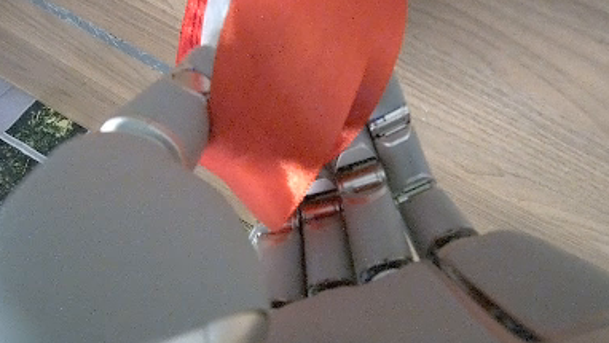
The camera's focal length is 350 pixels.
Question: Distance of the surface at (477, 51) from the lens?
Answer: The surface at (477, 51) sits about 22.9cm away.

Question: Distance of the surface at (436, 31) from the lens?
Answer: The surface at (436, 31) sits about 23.0cm away.

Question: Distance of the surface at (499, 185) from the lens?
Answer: The surface at (499, 185) sits about 29.9cm away.

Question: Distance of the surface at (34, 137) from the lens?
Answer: The surface at (34, 137) sits about 57.4cm away.

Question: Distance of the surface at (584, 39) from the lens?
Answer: The surface at (584, 39) sits about 20.3cm away.

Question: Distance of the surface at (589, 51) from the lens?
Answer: The surface at (589, 51) sits about 20.6cm away.

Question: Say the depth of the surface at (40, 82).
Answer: The surface at (40, 82) sits about 53.5cm away.

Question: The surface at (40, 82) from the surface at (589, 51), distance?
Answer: I get 65.7cm.

